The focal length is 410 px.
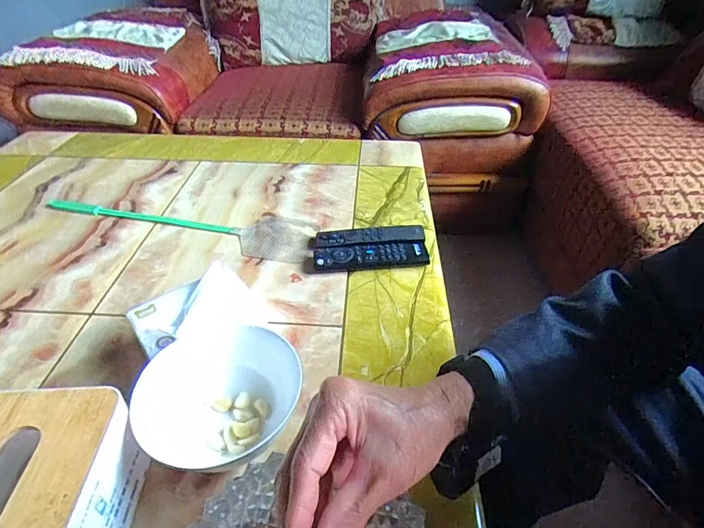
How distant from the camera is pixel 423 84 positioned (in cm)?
114.1

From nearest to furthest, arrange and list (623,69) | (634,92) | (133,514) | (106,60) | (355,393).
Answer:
1. (355,393)
2. (133,514)
3. (106,60)
4. (634,92)
5. (623,69)

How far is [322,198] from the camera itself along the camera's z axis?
73.1 cm

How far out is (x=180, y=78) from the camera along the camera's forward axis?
130.1cm

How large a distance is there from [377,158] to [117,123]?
0.847 meters

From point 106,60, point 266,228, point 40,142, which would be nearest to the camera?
point 266,228

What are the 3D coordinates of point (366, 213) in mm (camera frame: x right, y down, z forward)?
(25, -85, 698)

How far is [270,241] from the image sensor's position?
63.6 centimetres

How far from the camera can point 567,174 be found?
1039 mm

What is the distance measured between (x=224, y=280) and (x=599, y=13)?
1.977 m

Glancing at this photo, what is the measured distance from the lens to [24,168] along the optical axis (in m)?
0.817

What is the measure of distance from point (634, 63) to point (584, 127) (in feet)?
2.415

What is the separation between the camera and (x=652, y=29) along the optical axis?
5.583 ft

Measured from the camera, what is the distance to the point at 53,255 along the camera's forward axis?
60.8 cm

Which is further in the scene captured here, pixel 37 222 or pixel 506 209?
pixel 506 209

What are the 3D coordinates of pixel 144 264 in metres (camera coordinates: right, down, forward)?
(-0.295, 0.001, 0.590)

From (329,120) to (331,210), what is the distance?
24.65 inches

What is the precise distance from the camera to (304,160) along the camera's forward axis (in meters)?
0.852

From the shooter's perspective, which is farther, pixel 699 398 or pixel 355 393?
pixel 699 398

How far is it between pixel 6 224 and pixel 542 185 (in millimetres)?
1244

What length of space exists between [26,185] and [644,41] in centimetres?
218.6

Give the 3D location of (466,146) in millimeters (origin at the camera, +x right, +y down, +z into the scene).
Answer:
(344, -354, 1240)

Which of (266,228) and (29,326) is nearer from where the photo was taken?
(29,326)
